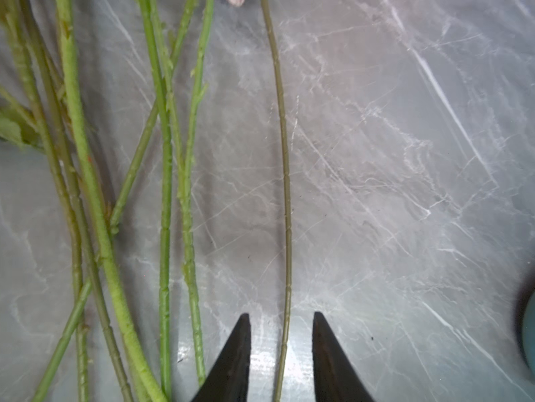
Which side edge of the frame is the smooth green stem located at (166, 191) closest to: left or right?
left
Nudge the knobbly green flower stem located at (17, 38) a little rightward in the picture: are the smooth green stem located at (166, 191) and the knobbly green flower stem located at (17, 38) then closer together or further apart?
closer together
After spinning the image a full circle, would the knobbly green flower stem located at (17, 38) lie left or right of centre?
left
